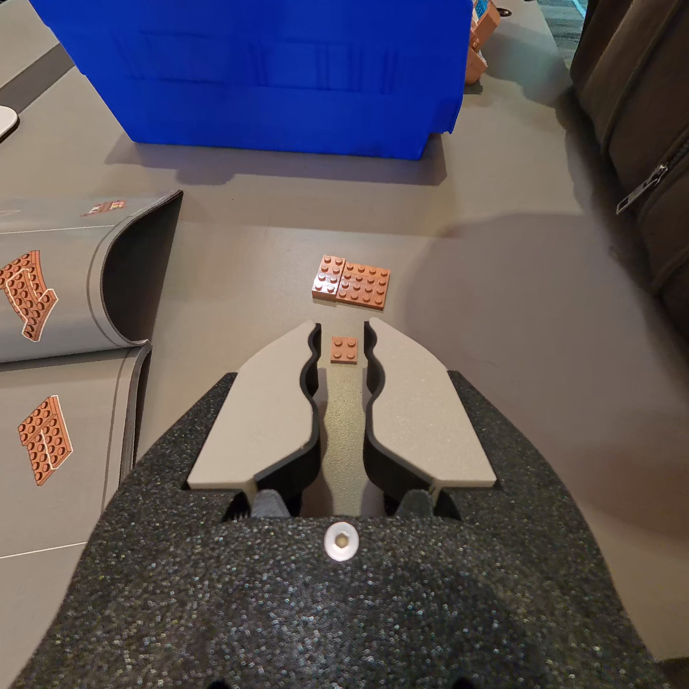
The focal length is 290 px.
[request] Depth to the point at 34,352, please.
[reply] approximately 149 millimeters
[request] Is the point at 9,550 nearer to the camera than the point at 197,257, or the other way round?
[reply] the point at 9,550
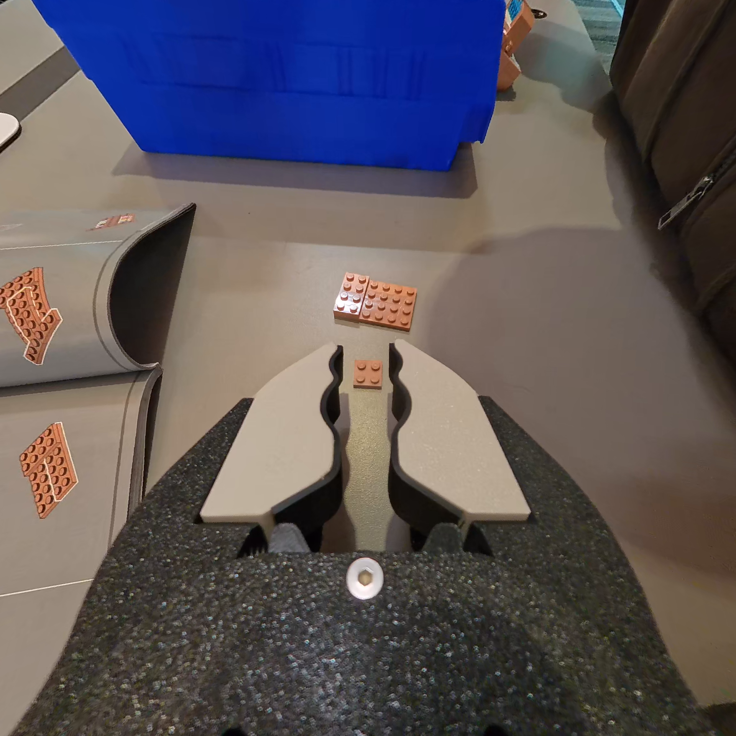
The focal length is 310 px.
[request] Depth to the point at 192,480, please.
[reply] approximately 70 millimeters
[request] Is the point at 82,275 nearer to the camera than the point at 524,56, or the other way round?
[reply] the point at 82,275
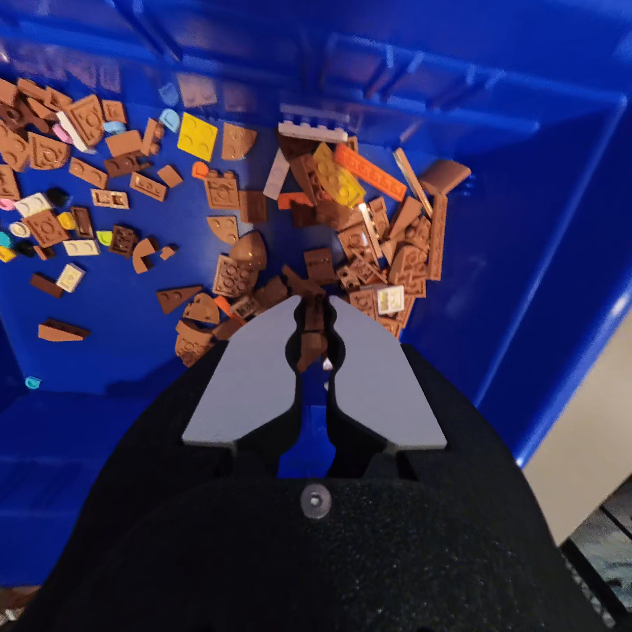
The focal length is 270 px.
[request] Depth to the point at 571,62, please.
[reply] approximately 66 millimeters
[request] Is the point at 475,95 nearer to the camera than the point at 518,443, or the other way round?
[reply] the point at 475,95
